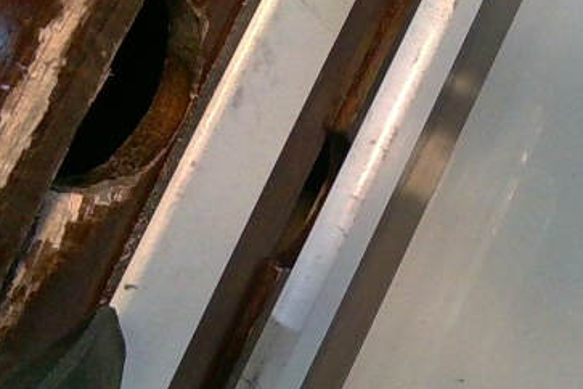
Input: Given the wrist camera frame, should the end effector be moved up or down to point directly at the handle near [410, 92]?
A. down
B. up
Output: B
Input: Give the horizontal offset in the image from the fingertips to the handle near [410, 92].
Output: Right by 0.9 cm
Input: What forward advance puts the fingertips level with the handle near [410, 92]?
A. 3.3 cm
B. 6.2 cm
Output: A
